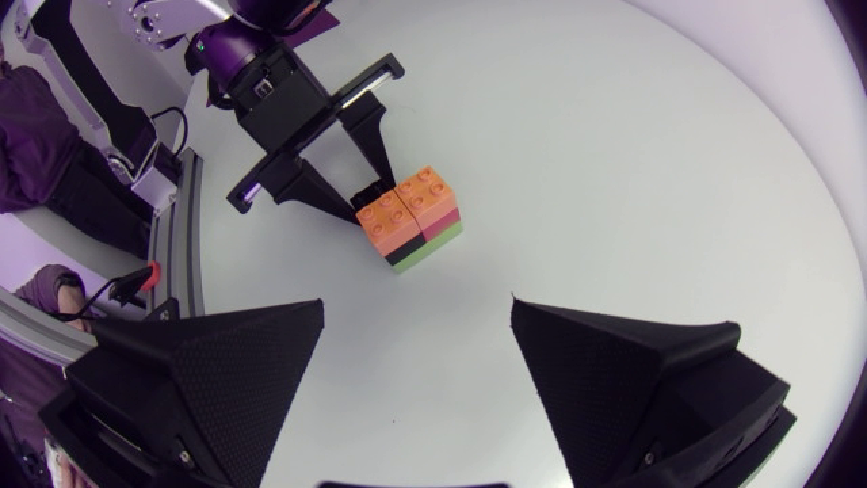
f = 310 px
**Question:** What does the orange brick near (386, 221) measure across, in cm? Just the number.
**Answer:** 3.0

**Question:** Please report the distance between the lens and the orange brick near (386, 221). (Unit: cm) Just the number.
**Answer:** 20.6

